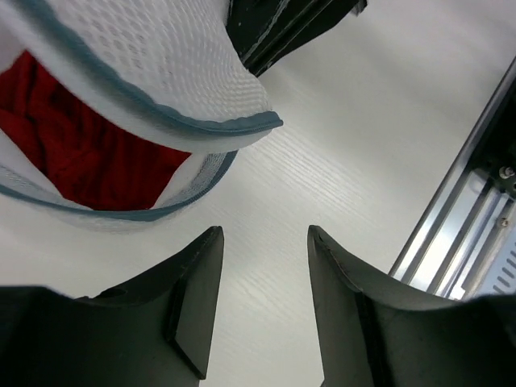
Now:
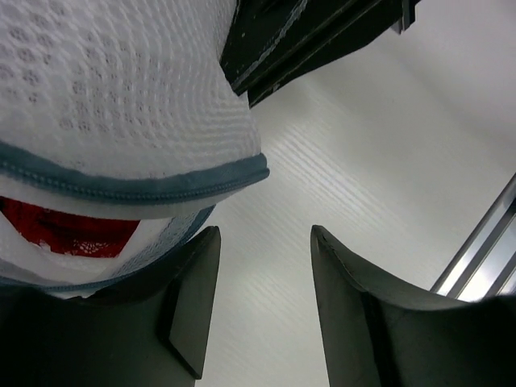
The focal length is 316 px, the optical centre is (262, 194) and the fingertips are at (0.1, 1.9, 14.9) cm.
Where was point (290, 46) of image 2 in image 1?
[280, 29]
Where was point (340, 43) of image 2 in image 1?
[315, 26]
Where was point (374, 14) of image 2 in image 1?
[339, 1]
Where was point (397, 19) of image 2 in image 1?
[354, 4]
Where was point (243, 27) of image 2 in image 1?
[238, 18]
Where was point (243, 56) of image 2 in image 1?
[243, 40]
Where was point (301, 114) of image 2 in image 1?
[283, 99]
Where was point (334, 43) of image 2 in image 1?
[310, 26]
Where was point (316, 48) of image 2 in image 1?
[298, 31]
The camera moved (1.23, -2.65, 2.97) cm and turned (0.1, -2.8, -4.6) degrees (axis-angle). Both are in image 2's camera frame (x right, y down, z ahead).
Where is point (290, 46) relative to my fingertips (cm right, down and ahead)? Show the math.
In image 1: (280, 29)
Lens distortion: small
Without the rotation = (280, 29) rotated by (-0.1, 2.8, 4.6) degrees = (309, 31)
Shift in x = 309 - 290 = 19 px
Pixels from centre = 309 - 262 = 47 px
Depth = (focal length · move right - pixels from centre · move ahead) / shift = (316 · 1.23 - 47 · 2.97) / 19 = (388.68 - 139.59) / 19 = 249.09 / 19 = 13.1 cm
Right of the camera = (x - centre x) · depth / focal length = (290 - 262) · 13.1 / 316 = 1.2 cm
Down from the camera = (y - centre y) · depth / focal length = (46 - 194) · 13.1 / 316 = -6.1 cm
From the fingertips = (right, down, depth) - fingertips = (1.2, -6.1, 13.1) - (0.1, 1.9, 14.9) = (1.1, -8.0, -1.8) cm
Would the fingertips close on that exact spot? no
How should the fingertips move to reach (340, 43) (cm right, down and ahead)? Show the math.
In image 1: (315, 26)
Lens distortion: too large to triangulate
Estimated depth ≈ 14.0 cm
Right of the camera = (x - centre x) · depth / focal length = (340 - 262) · 14.0 / 316 = 3.5 cm
Down from the camera = (y - centre y) · depth / focal length = (43 - 194) · 14.0 / 316 = -6.7 cm
From the fingertips = (right, down, depth) - fingertips = (3.5, -6.7, 14.0) - (0.1, 1.9, 14.9) = (3.4, -8.6, -0.9) cm
Would the fingertips close on that exact spot? no
